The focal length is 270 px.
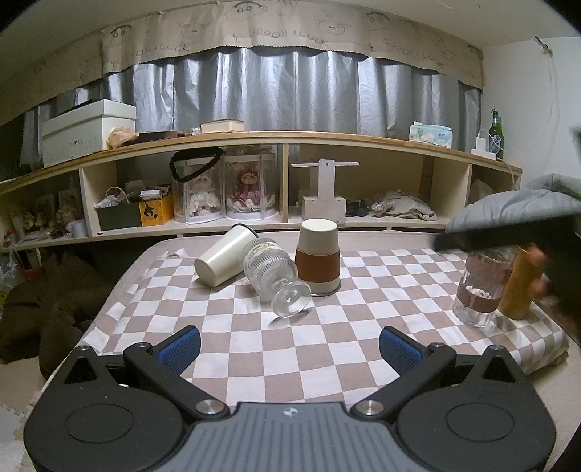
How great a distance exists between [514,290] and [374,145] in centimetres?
60.5

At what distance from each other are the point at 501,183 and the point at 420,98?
0.540 meters

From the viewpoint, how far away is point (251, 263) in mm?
401

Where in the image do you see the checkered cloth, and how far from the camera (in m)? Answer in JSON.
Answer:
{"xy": [326, 337], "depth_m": 0.335}

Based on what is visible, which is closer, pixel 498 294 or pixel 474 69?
pixel 498 294

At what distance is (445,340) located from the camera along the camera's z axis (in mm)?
315

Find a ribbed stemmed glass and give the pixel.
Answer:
[274,277]

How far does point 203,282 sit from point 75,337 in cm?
31.3

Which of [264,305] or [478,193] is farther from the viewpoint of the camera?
[478,193]

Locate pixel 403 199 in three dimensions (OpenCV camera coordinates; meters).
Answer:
(0.425, -0.245, 0.930)

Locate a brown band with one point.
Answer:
(477, 300)

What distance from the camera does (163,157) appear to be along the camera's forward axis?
935mm

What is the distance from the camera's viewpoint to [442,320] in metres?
0.355

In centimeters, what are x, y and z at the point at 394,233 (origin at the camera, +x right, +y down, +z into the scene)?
(34.7, -10.4, 84.8)

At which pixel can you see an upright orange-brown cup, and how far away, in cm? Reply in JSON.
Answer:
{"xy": [519, 283], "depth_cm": 31.7}

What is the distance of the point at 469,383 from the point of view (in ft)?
0.205

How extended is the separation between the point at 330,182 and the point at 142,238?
0.653 m

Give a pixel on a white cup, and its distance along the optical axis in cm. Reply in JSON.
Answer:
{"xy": [223, 260], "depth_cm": 42.4}

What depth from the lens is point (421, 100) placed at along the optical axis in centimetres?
97.5

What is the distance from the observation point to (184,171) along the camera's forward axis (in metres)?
0.785

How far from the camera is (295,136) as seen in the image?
28.56 inches

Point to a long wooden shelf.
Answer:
(290,174)
